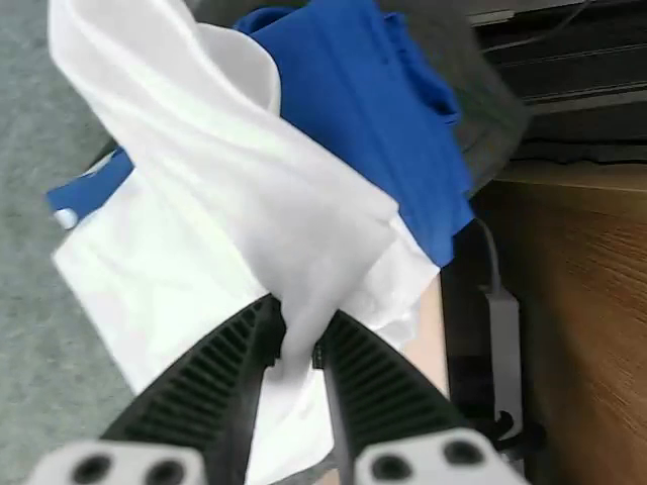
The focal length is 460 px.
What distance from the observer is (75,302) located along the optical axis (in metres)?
0.280

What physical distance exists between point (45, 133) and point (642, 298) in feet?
1.358

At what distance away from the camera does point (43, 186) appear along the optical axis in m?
0.265

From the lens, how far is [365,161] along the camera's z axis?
0.597 feet

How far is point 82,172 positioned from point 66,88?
46mm

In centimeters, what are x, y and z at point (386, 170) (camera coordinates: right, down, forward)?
(2.8, -2.6, 18.4)

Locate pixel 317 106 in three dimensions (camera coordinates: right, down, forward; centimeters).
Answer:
(0.0, -5.2, 18.4)

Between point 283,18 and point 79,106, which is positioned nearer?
point 283,18

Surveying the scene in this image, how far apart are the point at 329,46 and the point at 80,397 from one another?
26.2 cm

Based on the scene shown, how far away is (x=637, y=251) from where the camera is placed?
1.125ft

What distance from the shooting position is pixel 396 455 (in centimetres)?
7.3

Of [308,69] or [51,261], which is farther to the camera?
[51,261]

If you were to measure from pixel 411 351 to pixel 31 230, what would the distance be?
9.23 inches

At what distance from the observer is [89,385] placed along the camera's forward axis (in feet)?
0.956

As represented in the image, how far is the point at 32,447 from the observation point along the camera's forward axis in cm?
30.7

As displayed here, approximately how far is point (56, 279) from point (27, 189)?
5.5cm

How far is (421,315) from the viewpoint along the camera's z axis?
263mm

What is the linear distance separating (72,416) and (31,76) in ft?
0.688

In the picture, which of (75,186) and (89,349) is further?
(89,349)

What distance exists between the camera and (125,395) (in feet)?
0.953

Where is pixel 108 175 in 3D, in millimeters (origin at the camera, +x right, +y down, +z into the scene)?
(-95, -28, 211)
